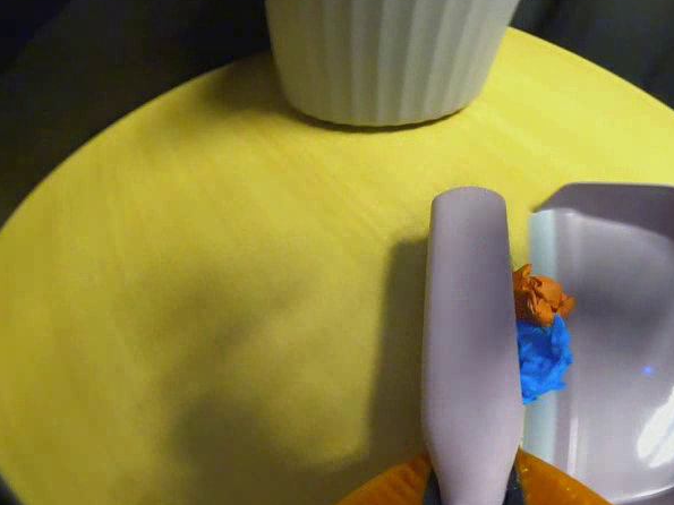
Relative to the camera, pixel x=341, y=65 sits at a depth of 20 cm.
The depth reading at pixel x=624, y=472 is 11 cm.
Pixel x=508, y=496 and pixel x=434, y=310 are 8 cm apart.
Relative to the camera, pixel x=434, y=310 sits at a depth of 12 cm.
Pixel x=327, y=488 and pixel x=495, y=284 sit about 13 cm from each other.
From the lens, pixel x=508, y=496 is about 8 cm away.
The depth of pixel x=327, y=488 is 14 cm.
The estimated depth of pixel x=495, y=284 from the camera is 12 cm.
